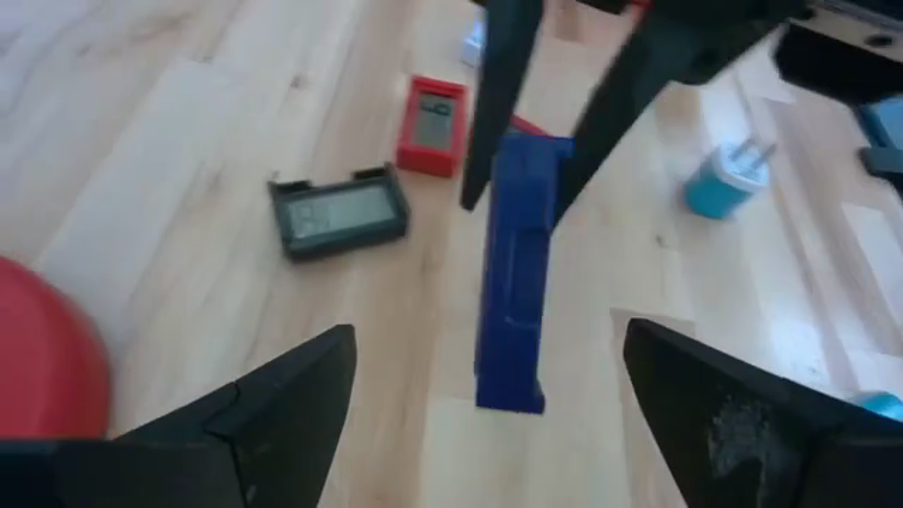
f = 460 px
* **Cam-frame fingertip up/down to face the blue block at x=531, y=155:** Up
